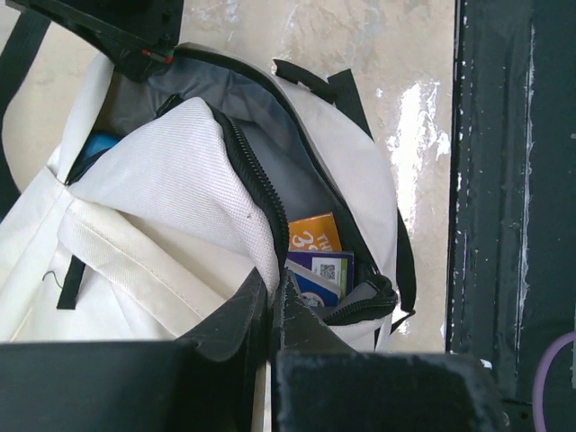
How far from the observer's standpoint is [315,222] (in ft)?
0.967

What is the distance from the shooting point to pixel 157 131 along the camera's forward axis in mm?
152

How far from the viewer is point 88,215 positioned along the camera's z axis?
0.707 feet

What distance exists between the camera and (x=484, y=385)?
1.27 inches

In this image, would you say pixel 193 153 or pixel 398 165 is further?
pixel 398 165

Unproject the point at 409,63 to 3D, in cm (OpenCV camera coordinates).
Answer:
(11.4, -15.4, 34.6)

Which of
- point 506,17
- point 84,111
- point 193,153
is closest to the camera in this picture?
point 193,153

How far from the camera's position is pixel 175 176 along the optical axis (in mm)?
143

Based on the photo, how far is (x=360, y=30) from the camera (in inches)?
13.80

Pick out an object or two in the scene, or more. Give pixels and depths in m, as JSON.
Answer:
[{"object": "orange book", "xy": [312, 232], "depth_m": 0.294}]

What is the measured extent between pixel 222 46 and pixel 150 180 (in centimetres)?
26.6

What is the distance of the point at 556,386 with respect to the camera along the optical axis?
1.056 feet

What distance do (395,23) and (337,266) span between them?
0.252 metres

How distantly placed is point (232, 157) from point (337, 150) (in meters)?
0.202

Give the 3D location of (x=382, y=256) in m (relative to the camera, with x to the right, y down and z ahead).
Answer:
(0.070, 0.029, 0.277)

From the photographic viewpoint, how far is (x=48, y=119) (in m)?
0.383

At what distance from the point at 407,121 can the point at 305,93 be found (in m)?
0.104

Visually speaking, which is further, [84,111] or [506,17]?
[506,17]
